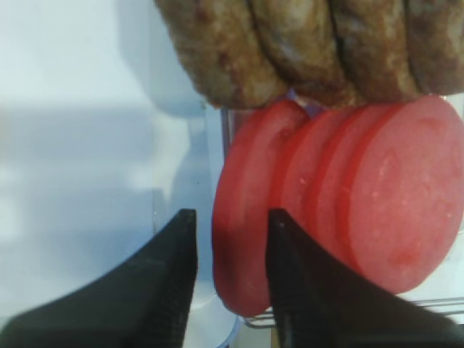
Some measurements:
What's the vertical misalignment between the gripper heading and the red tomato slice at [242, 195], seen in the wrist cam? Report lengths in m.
0.018 m up
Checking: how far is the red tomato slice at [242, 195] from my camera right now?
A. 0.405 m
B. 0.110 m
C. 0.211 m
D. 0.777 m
B
